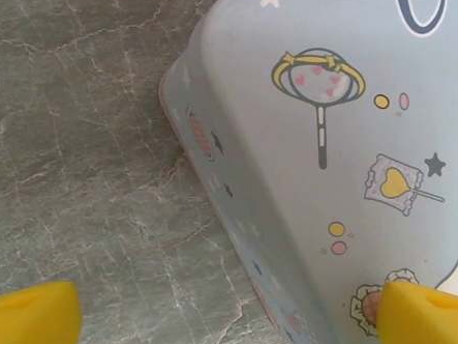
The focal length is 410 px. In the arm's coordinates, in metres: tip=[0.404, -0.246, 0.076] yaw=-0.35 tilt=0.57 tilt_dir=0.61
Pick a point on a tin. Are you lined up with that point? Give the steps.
Tin: at (393, 130)
Going straight down, the gripper lands at: (171, 246)
Offset right in the image ≈ 0.037 m
Offset up in the image ≈ 0.039 m
Image right, in the arm's axes = (cos(yaw), sin(yaw)) = (cos(-0.35), sin(-0.35)) = (0.939, -0.343)
Image up, in the arm's axes = (-sin(yaw), cos(yaw)) = (0.343, 0.939)
Move = offset right × image right + offset up × image up = 0.037 × (0.939, -0.343) + 0.039 × (0.343, 0.939) = (0.048, 0.024) m
Target = tip + move = (0.404, -0.246) + (0.048, 0.024) = (0.452, -0.222) m
Distance to move = √(0.048² + 0.024²) = 0.054 m
Lined up (within 0.02 m)? 0.054 ≥ 0.02, so no
